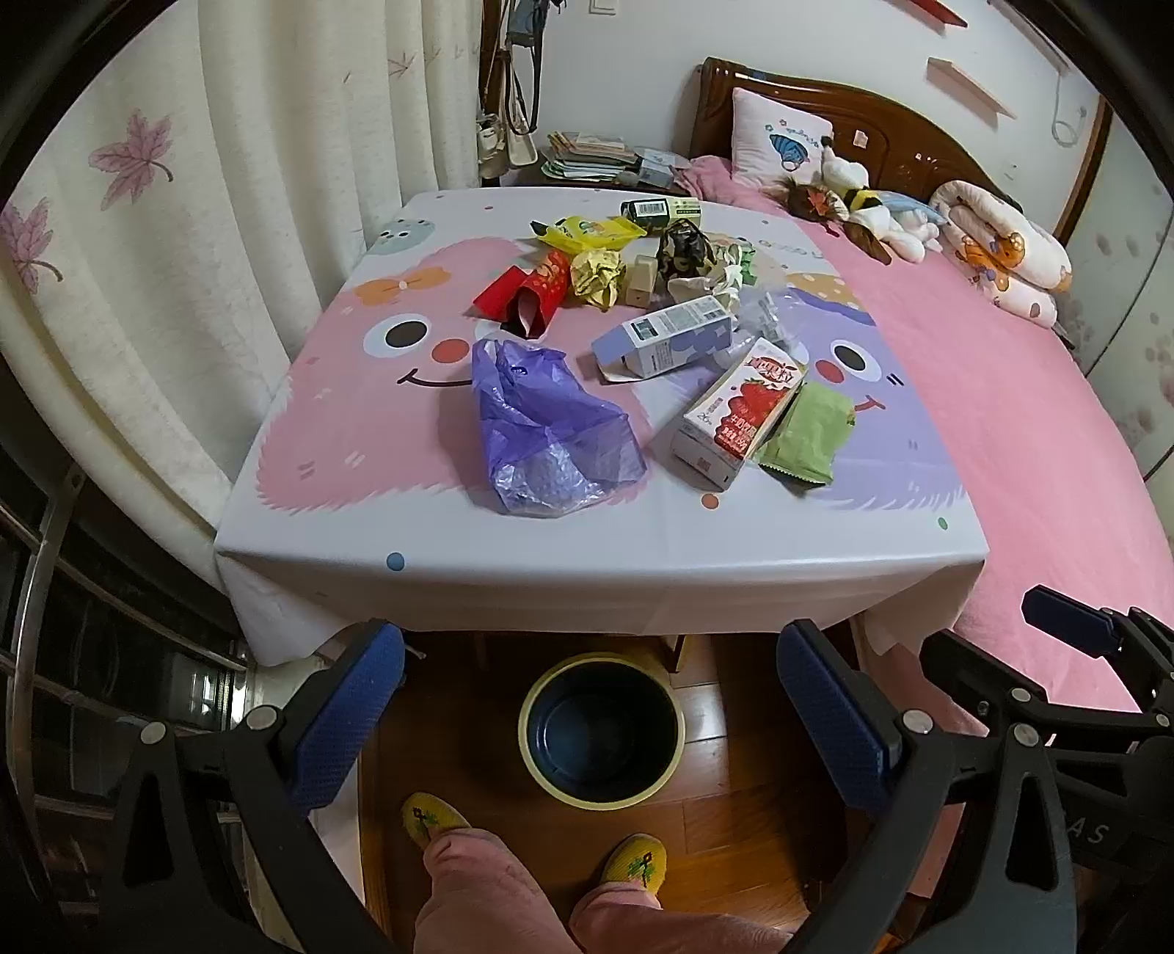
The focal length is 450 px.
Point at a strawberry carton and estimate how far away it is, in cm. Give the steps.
Position in the image: (731, 419)
Opposite edges: (711, 387), (769, 434)
Apparent size = √((769 − 711)² + (434 − 387)²) = 75 px
Actual size ≈ 5.1 cm
Distance = focal length × actual size ÷ apparent size = 450 × 5.1 ÷ 75 = 30.6 cm
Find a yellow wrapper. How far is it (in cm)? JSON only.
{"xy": [596, 273], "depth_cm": 39.1}
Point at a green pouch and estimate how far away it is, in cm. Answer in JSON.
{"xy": [817, 425], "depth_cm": 30.8}
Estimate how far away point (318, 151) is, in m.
0.31
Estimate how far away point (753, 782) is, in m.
0.73
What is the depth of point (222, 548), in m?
0.26
